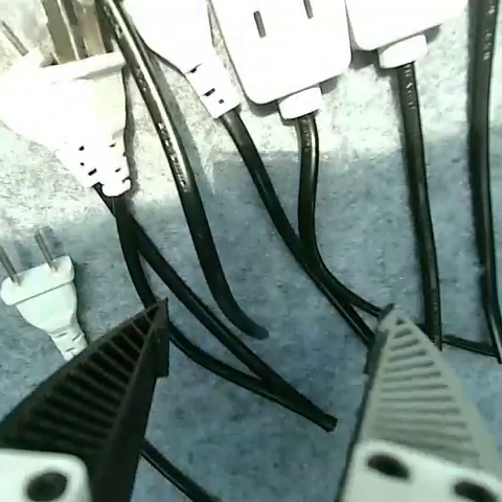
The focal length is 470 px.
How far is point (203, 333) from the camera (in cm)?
17.3
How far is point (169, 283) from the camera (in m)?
0.161
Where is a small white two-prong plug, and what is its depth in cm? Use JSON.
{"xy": [42, 292], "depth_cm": 15.2}
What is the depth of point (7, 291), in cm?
15.4
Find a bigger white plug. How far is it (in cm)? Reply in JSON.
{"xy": [289, 46], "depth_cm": 11.8}
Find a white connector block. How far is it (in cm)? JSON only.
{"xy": [390, 26], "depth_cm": 11.6}
